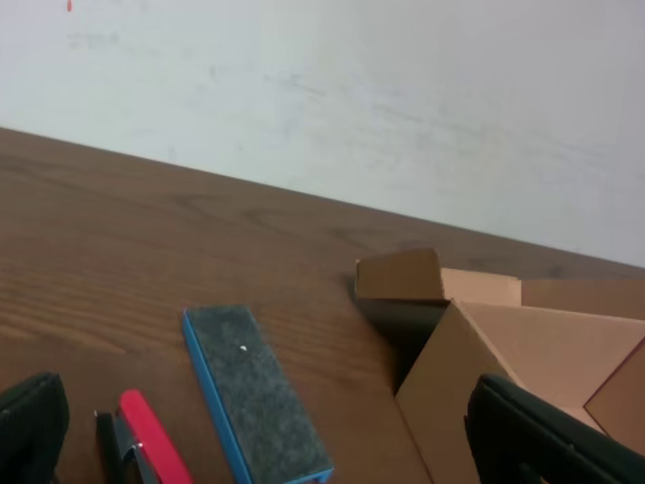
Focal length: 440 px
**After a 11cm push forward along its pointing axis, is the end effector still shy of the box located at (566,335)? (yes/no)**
yes

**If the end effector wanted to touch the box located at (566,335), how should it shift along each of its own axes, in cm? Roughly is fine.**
right: 23cm, down: 13cm, forward: 19cm

